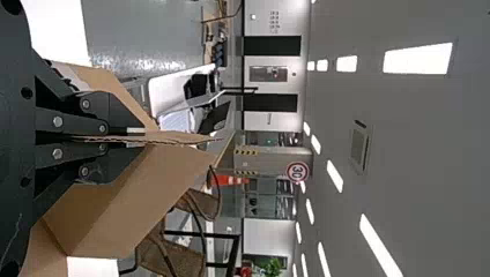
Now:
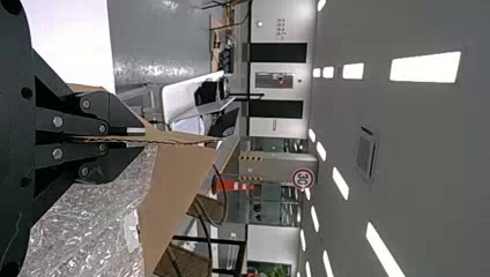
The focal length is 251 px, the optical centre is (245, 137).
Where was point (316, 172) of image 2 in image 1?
[310, 165]
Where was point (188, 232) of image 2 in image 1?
[183, 227]
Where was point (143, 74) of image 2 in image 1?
[133, 68]
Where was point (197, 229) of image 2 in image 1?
[191, 223]
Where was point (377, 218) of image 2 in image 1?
[371, 210]
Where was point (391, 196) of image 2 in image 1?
[384, 188]
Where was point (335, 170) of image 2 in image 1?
[330, 163]
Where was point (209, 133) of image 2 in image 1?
[200, 127]
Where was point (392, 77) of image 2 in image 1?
[385, 70]
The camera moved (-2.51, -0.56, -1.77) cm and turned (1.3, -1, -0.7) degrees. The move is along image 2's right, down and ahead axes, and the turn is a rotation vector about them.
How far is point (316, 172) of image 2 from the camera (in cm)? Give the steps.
Same point in image 1: (310, 165)
Lens distortion: small
Corrected for the turn = (310, 165) rotated by (-1.3, 1, 0.7) degrees = (315, 172)
Parallax in x = 315 - 316 = -1 px, too small to triangulate
Depth: about 819.4 cm
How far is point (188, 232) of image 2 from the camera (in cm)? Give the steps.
Same point in image 1: (183, 227)
Lens distortion: small
Corrected for the turn = (183, 227) rotated by (-1.3, 1, 0.7) degrees = (186, 232)
Parallax in x = 186 - 188 = -2 px, too small to triangulate
Depth: about 364.6 cm
